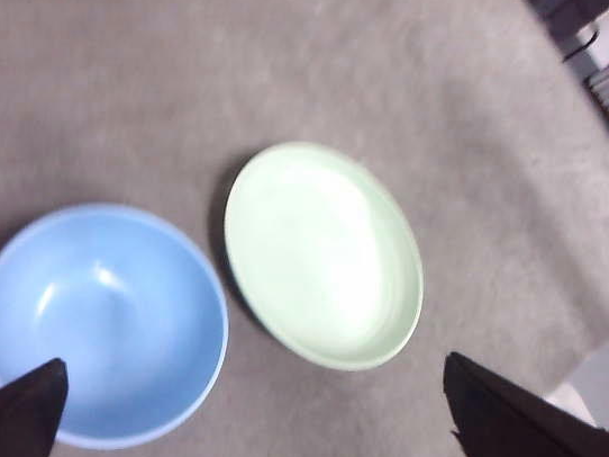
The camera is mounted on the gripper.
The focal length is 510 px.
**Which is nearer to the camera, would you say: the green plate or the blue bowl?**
The blue bowl is in front.

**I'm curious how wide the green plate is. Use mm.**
roughly 197 millimetres

